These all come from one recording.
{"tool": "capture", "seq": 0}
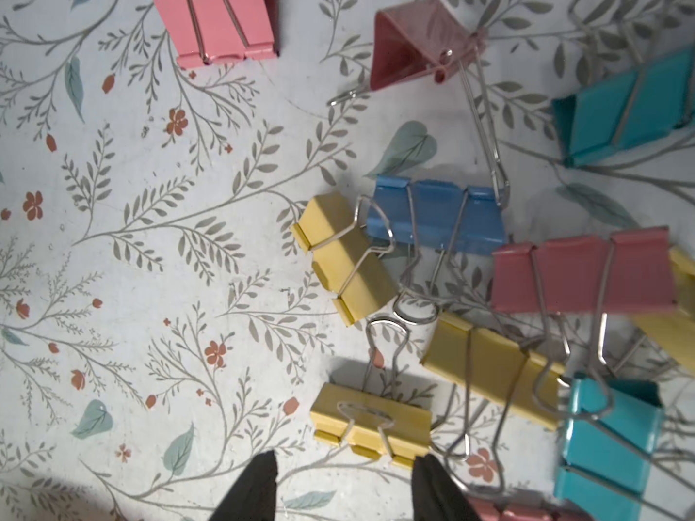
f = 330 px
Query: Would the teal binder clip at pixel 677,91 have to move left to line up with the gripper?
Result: Yes
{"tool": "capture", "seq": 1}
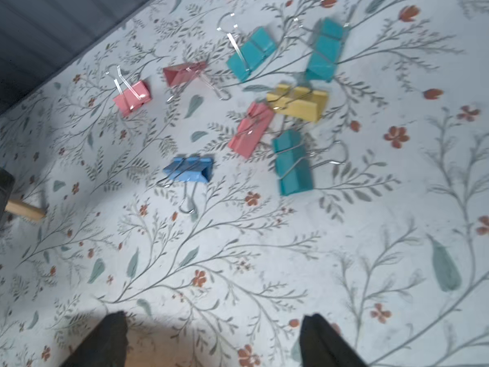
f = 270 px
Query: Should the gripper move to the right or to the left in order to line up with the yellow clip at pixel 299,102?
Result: Right
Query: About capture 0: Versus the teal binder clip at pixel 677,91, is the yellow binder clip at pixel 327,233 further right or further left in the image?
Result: Left
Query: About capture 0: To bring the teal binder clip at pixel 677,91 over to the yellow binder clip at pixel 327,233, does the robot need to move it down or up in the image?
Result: Down
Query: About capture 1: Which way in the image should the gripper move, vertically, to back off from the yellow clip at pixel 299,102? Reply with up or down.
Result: Down
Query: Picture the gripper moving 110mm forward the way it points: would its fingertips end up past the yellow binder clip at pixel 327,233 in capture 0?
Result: Yes
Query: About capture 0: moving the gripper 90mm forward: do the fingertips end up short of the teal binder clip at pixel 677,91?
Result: No
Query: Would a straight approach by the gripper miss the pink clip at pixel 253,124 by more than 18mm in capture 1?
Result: Yes
